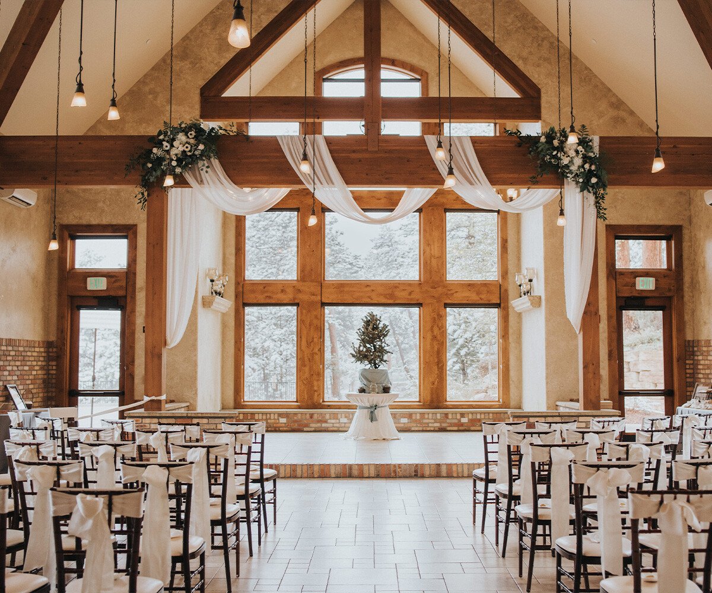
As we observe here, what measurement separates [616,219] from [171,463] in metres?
9.79

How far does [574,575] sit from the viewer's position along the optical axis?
4.00m

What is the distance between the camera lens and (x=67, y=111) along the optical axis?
1004 centimetres

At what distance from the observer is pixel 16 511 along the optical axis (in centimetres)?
473

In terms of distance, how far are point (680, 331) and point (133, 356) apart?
9.15 m

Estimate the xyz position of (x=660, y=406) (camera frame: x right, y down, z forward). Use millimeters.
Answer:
(5255, 1898, 11820)

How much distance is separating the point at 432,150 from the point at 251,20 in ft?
13.3

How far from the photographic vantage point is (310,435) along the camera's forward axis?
460 inches

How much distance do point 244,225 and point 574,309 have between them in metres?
6.69

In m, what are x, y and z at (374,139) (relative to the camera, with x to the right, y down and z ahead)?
(0.23, -1.98, 8.63)

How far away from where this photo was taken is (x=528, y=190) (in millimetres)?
8844

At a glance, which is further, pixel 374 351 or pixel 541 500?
pixel 374 351

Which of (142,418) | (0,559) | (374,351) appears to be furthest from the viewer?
(374,351)

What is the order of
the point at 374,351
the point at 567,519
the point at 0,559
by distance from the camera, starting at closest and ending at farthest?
the point at 0,559 < the point at 567,519 < the point at 374,351

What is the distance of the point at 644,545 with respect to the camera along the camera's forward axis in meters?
3.99

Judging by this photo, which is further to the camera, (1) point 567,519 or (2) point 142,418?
(2) point 142,418

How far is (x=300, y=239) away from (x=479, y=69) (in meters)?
4.40

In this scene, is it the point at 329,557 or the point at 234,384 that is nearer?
the point at 329,557

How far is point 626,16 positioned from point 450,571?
7.49m

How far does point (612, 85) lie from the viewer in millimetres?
10953

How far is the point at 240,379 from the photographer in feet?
42.0

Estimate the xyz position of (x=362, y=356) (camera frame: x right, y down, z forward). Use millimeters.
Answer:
(100, 969, 11023)

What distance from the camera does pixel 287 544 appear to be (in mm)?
5570
